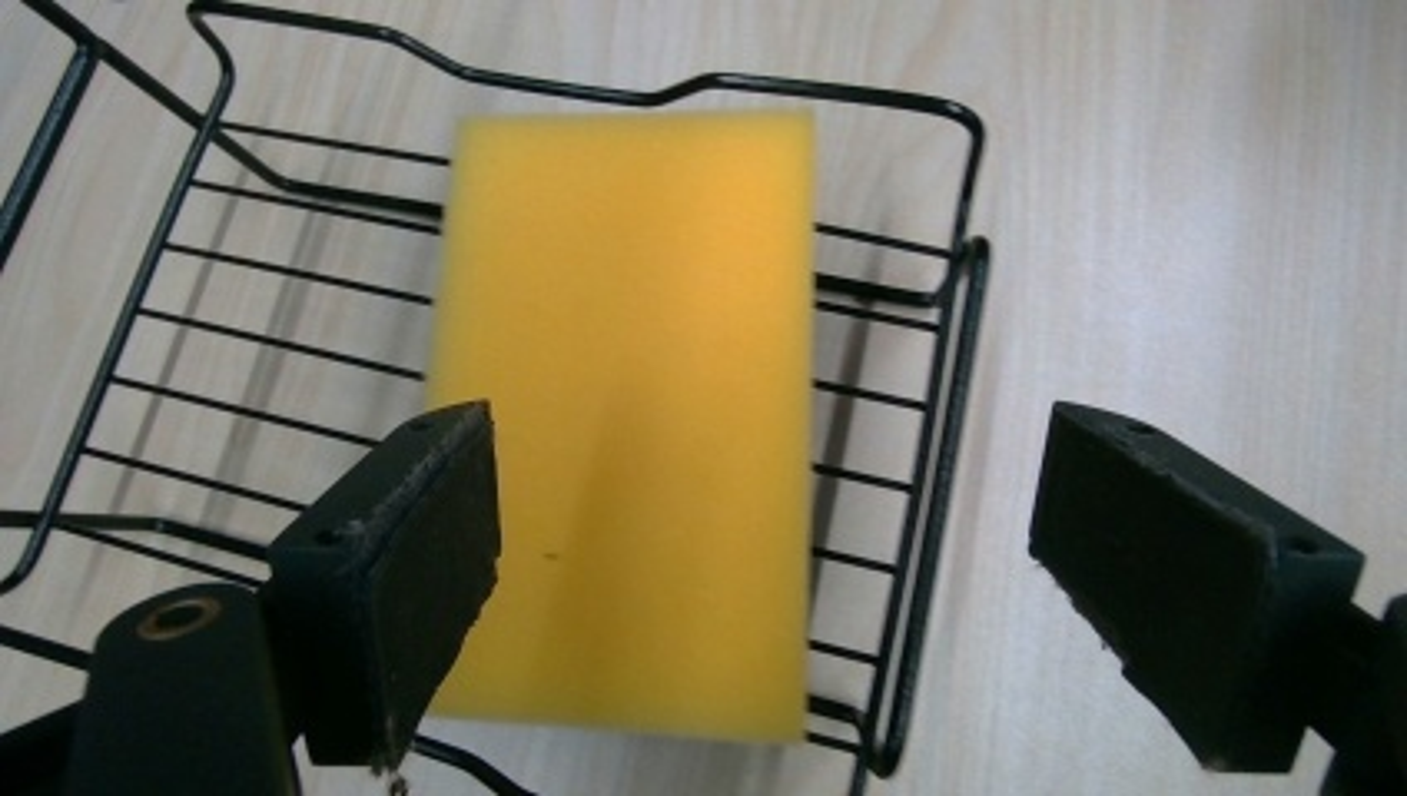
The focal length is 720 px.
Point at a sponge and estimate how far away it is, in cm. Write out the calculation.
Position in the image: (642, 399)
Endpoints: (620, 117), (620, 724)
Size in the image = 724 − 117 = 607 px
Real size ≈ 10.6 cm
Distance from the camera = focal length × real size ÷ size in the image = 720 × 10.6 ÷ 607 = 12.6 cm
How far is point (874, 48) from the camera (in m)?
0.206
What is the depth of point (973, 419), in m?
0.183
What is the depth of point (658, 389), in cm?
12.4
